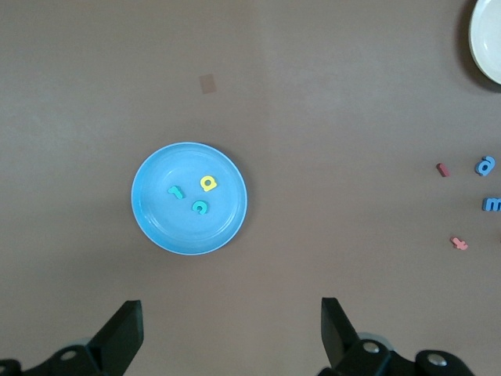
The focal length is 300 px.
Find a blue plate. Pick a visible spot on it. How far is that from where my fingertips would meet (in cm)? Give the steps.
Where the fingertips would meet: at (233, 306), depth ≈ 16.4 cm
Blue plate: at (189, 188), depth ≈ 53.3 cm
Forward = object depth − fingertip depth = 53.3 − 16.4 = 36.9 cm
Right of the fingertips ≈ -10.2 cm
Down from the fingertips ≈ -6.8 cm
Straight-line distance = √(forward² + right² + down²) = √(36.9² + (-10.2)² + (-6.8)²) = 38.9 cm
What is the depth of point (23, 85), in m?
0.497
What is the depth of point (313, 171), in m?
0.543
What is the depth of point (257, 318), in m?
0.591
